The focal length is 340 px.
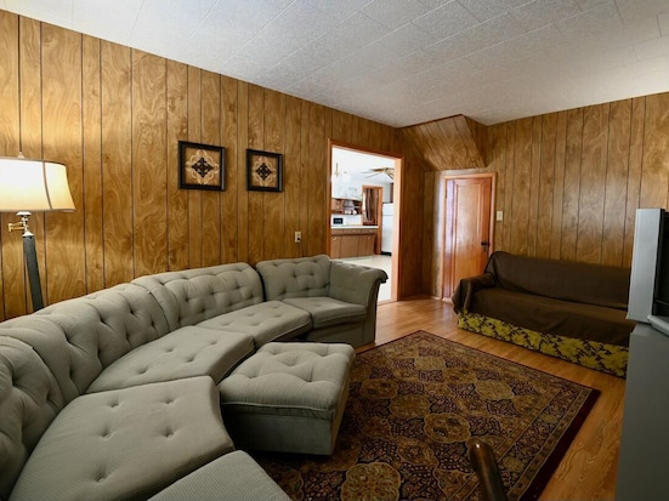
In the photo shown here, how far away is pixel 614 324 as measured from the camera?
8.94 feet

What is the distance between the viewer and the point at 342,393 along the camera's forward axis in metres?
1.88

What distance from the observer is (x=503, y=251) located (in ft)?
13.9

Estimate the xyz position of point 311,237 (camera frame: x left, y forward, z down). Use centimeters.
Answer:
(26, 402, -16)

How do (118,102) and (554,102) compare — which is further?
(554,102)

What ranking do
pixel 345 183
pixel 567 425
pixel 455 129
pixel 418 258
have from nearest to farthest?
pixel 567 425, pixel 455 129, pixel 418 258, pixel 345 183

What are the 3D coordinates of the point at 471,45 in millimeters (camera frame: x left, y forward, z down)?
(-1019, 2429, -1518)

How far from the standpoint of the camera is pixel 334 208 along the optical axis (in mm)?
10667

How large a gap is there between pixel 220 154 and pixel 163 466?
8.82 feet

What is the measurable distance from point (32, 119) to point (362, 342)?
9.99 feet

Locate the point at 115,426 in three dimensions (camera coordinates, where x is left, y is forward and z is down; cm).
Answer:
(86, 140, 70)

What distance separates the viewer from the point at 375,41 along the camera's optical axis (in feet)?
8.07

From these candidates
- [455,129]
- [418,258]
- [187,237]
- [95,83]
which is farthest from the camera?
[418,258]

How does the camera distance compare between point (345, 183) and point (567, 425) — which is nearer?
point (567, 425)

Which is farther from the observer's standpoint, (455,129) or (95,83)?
(455,129)

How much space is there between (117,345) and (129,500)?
45.9 inches

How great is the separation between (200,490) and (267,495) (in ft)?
0.68

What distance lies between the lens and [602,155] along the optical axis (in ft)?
11.5

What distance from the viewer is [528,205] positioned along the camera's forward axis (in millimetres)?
4139

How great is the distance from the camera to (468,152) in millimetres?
4469

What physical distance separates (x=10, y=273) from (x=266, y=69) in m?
2.44

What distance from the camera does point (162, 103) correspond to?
2.92 metres

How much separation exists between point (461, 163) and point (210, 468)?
4.64m
